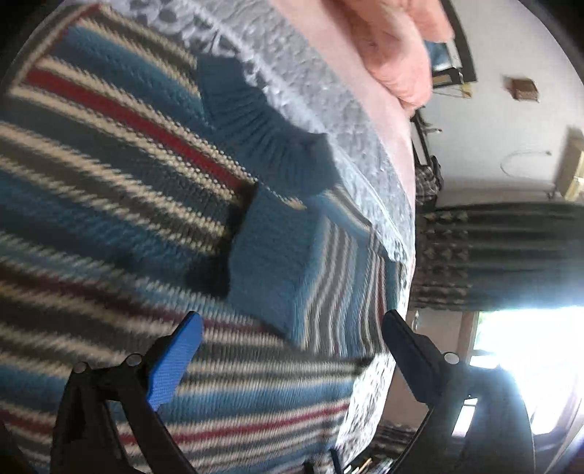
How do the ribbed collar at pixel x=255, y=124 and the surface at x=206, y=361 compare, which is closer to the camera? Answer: The surface at x=206, y=361.
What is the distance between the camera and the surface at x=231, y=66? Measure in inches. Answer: Roughly 5.4 inches.
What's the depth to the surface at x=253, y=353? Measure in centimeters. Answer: Roughly 16.0 centimeters.
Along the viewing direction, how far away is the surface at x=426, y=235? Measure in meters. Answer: Roughly 2.153 meters.
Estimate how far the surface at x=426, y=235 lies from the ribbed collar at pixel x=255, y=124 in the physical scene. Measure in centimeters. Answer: Roughly 249.9 centimeters.
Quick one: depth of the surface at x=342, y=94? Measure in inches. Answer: Roughly 11.5 inches.
